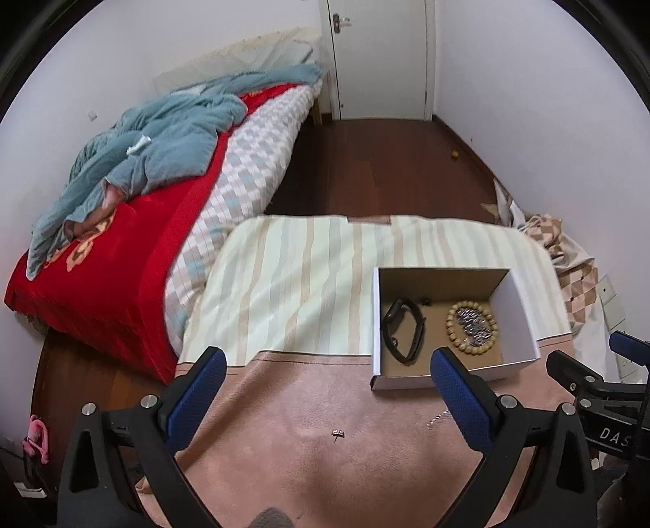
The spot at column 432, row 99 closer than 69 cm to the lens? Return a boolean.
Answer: false
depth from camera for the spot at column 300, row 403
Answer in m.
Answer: 0.249 m
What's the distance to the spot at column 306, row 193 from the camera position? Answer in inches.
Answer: 48.4 in
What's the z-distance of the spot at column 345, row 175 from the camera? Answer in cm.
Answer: 131.5 cm
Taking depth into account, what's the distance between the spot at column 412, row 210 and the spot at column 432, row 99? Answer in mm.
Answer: 1508 mm
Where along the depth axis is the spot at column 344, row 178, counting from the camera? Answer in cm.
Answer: 129.9 cm
